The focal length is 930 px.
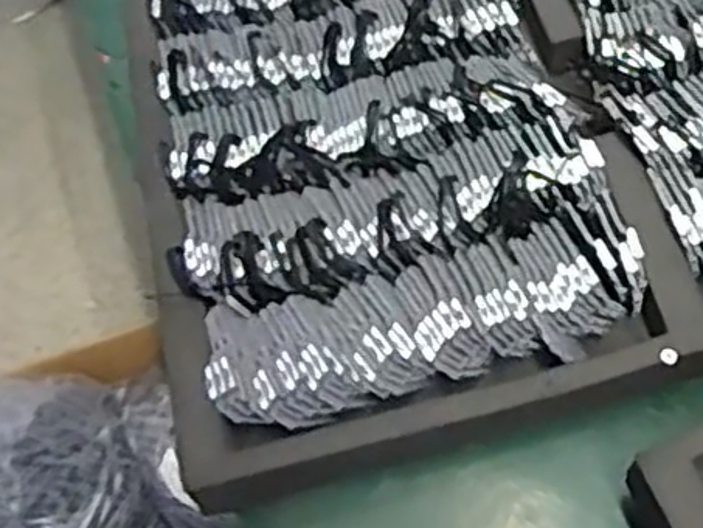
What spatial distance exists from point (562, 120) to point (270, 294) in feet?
0.521

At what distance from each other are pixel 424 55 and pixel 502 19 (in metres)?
0.044

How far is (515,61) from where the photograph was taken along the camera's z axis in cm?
46.2

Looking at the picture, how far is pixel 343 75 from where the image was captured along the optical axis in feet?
1.521

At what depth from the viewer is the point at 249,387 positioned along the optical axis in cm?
39.1

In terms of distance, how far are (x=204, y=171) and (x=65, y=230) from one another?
0.964 metres

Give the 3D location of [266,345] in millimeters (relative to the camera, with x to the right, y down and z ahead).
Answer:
(-35, 34, 404)

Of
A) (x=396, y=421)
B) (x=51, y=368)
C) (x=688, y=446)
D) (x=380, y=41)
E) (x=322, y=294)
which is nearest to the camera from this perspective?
(x=688, y=446)

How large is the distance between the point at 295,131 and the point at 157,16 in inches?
4.34

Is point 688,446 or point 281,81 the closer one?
point 688,446

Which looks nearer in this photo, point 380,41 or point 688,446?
point 688,446

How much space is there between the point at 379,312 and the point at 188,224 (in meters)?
0.097

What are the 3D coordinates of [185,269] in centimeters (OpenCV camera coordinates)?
(-7.0, 0.2, 41.9)

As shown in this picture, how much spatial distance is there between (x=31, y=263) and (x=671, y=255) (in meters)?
1.109

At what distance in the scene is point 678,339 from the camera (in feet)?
1.229

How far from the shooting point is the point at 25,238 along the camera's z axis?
1.366 m

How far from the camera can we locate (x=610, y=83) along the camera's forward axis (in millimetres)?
433

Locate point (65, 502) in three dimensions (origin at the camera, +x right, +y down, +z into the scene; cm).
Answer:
(-28.1, 23.9, 99.1)

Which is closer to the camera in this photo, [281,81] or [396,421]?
[396,421]

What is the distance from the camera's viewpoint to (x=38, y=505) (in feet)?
3.226

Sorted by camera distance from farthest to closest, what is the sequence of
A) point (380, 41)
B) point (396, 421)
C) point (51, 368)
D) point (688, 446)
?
point (51, 368) > point (380, 41) > point (396, 421) > point (688, 446)

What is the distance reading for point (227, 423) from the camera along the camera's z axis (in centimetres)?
39.2

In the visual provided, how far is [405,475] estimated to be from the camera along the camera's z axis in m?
0.404
